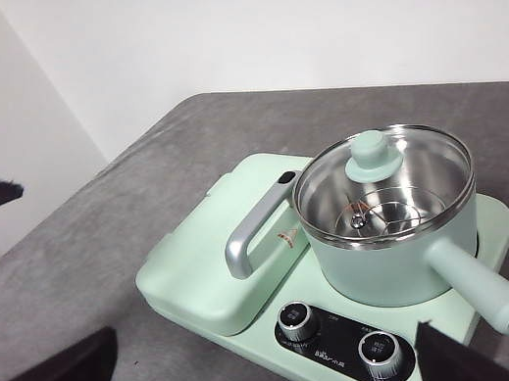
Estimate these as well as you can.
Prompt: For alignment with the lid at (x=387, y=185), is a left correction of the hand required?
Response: No.

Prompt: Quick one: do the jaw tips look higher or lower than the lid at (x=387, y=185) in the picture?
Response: Lower.

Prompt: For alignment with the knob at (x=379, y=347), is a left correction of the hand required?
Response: No.

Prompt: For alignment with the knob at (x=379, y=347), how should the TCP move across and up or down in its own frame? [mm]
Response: Right 91 mm, then down 144 mm.

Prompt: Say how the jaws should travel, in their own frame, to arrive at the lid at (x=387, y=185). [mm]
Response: Right 107 mm, then down 29 mm, then forward 273 mm.

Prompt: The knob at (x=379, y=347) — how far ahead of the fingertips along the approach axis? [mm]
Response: 197 mm.

